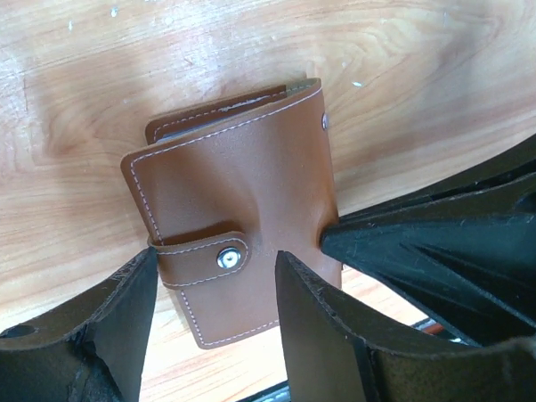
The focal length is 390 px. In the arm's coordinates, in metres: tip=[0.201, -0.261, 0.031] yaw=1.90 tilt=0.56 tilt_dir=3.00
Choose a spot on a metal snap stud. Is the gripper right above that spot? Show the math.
Metal snap stud: pixel (230, 255)
Going straight down, the gripper lands at: (212, 253)
Gap right in the picture ≈ 0.007 m
Gap up in the picture ≈ -0.001 m
Picture right, in the arm's axes = (cos(yaw), sin(yaw)) = (cos(1.90), sin(1.90)) = (-0.323, 0.946)
Picture up, in the arm's axes = (-sin(yaw), cos(yaw)) = (-0.946, -0.323)
Move = gap right × picture right + gap up × picture up = 0.007 × (-0.323, 0.946) + (-0.001) × (-0.946, -0.323) = (-0.001, 0.007) m
Goal = tip + move = (0.201, -0.261) + (-0.001, 0.007) = (0.200, -0.254) m
Distance to move = √((-0.001)² + 0.007²) = 0.007 m
Lined up (within 0.02 m)? 0.007 < 0.02, so yes
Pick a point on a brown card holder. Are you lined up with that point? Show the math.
Brown card holder: pixel (230, 175)
Going straight down, the gripper lands at: (212, 253)
Gap right in the picture ≈ 0.007 m
Gap up in the picture ≈ 0.032 m
Picture right, in the arm's axes = (cos(yaw), sin(yaw)) = (cos(1.90), sin(1.90)) = (-0.323, 0.946)
Picture up, in the arm's axes = (-sin(yaw), cos(yaw)) = (-0.946, -0.323)
Move = gap right × picture right + gap up × picture up = 0.007 × (-0.323, 0.946) + 0.032 × (-0.946, -0.323) = (-0.033, -0.004) m
Goal = tip + move = (0.201, -0.261) + (-0.033, -0.004) = (0.168, -0.265) m
Distance to move = √((-0.033)² + (-0.004)²) = 0.033 m
Lined up (within 0.02 m)? 0.033 ≥ 0.02, so no
